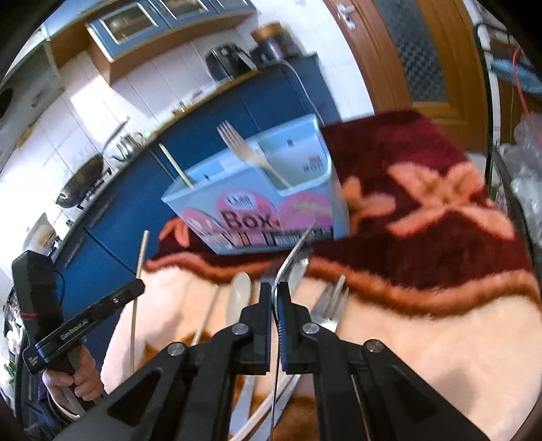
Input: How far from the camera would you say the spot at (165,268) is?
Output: Maybe 32 cm.
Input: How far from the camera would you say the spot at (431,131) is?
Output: Maybe 23 cm.
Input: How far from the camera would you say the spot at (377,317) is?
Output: Maybe 13 cm.
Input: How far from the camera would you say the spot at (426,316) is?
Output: Maybe 11 cm.
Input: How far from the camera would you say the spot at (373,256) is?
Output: Maybe 16 cm.
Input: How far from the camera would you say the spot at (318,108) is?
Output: Maybe 116 cm.
